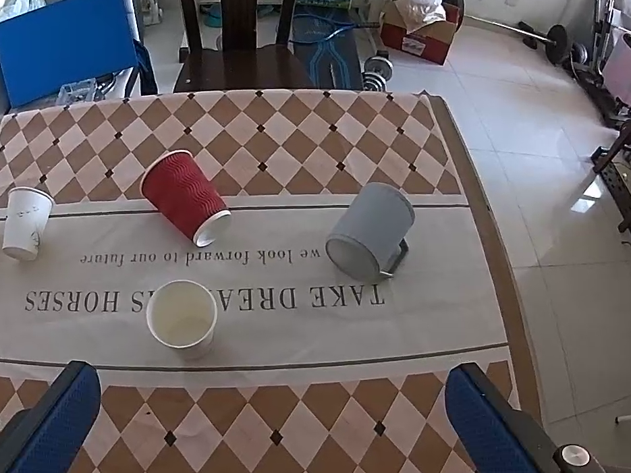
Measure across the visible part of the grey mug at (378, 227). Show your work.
True span ≈ 13.0 cm
Edges: (347, 275), (402, 191)
Span in the image = √((402 − 347)² + (275 − 191)²) = 100 px
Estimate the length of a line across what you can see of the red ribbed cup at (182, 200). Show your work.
True span ≈ 7.5 cm
Edges: (166, 218), (206, 177)
Span in the image = √((206 − 166)² + (218 − 177)²) = 57 px
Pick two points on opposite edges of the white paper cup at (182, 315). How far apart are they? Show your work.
True span ≈ 8.4 cm
Edges: (182, 279), (182, 349)
Span in the image = 349 − 279 = 70 px
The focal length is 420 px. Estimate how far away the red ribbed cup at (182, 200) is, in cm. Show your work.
Depth = focal length × true span / span in the image = 420 × 7.5 / 57 = 55.3 cm
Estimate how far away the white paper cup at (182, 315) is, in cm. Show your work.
Depth = focal length × true span / span in the image = 420 × 8.4 / 70 = 50.4 cm
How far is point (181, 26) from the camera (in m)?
2.09
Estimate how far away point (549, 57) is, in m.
2.19
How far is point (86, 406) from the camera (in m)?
0.10
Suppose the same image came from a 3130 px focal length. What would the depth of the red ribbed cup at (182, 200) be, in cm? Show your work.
Depth = focal length × true span / span in the image = 3130 × 7.5 / 57 = 411.8 cm
